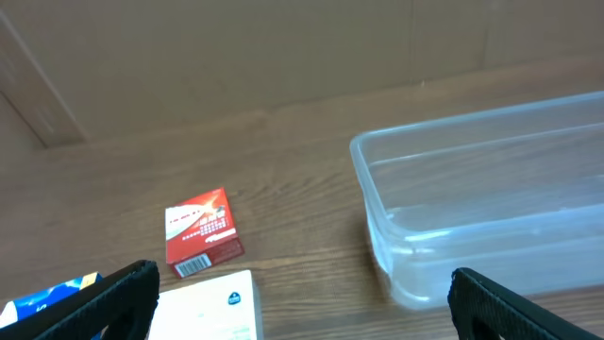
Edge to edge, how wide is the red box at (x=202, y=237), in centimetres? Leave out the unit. 7.0
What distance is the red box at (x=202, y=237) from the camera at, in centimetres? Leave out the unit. 31.1
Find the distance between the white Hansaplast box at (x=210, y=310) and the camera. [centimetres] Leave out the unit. 23.6
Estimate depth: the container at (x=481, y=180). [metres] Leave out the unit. 0.332
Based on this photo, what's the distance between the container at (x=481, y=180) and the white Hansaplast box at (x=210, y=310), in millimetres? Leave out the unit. 299
